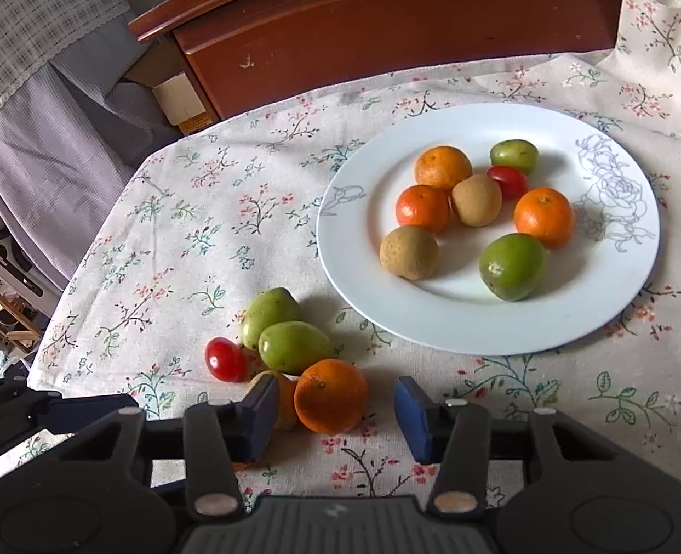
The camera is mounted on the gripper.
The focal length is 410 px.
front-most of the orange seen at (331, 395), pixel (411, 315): the orange seen at (331, 395)
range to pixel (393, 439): 16 cm
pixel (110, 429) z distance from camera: 8 cm
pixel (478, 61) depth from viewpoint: 32 cm
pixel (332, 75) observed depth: 36 cm
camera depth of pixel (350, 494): 15 cm
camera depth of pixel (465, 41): 31 cm
